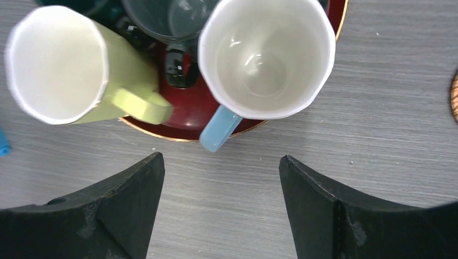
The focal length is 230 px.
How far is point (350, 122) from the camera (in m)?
0.245
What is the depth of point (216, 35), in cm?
15.0
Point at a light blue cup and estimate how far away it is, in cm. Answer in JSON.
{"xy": [268, 39], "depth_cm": 17.1}
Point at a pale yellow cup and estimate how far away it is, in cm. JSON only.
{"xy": [83, 79], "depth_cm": 19.5}
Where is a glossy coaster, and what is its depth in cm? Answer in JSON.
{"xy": [193, 101], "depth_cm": 26.6}
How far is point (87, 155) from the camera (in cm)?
30.1
